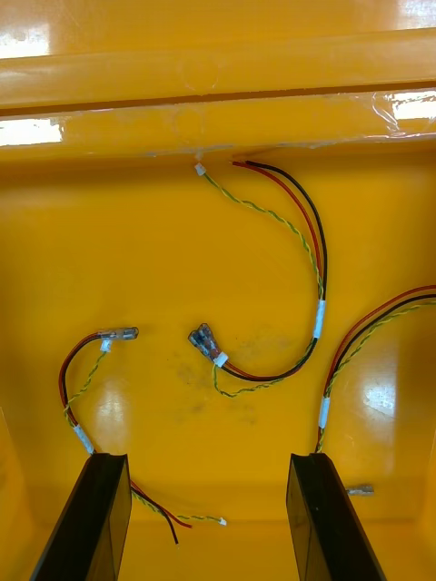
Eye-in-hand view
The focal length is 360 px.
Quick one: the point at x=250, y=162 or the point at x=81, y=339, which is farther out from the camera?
Farther: the point at x=81, y=339

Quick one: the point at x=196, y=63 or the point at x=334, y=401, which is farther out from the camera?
Farther: the point at x=334, y=401

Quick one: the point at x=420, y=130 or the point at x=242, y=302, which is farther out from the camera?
Farther: the point at x=242, y=302

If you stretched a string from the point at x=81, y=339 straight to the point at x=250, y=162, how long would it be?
It comes to 14.7 centimeters.

